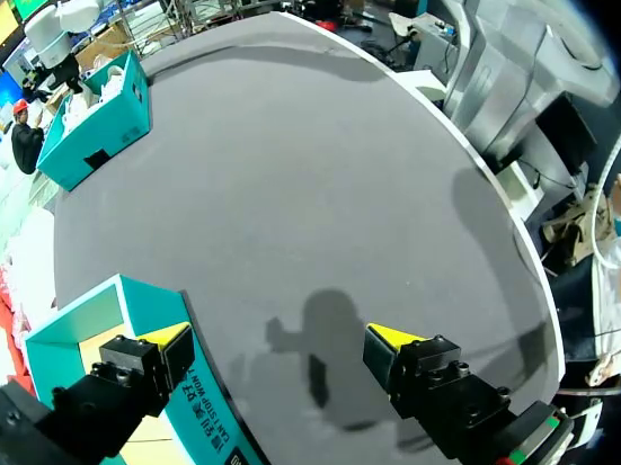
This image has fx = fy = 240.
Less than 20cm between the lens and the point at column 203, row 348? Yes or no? No
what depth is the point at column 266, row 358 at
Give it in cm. 28.4cm.
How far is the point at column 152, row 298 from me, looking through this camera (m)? Close to 0.227m.
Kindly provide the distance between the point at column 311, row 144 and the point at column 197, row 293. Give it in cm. It comes to 31.3cm.
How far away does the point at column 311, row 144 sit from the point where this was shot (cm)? I'd say 40.9cm.
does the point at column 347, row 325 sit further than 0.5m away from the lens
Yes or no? No
